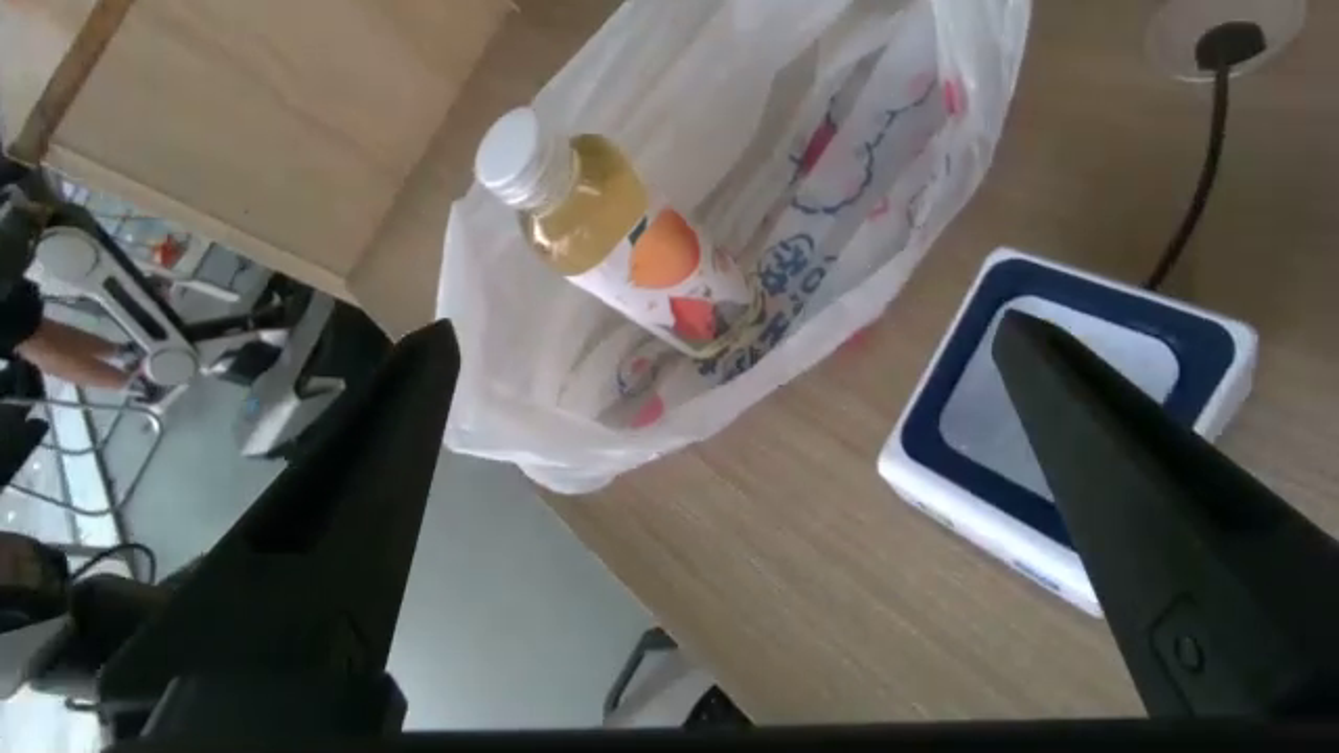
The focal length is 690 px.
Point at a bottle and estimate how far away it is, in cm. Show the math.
Pixel: (599, 220)
Edge pixels: (569, 278), (652, 193)
Span in pixels = sqrt((652 - 569)^2 + (278 - 193)^2) = 119 px
Real span: about 5.5 cm
Distance from the camera = focal length * real span / span in pixels = 690 * 5.5 / 119 = 31.9 cm
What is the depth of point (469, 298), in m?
0.359
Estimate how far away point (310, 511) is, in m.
0.077
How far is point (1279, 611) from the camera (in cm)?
6.4
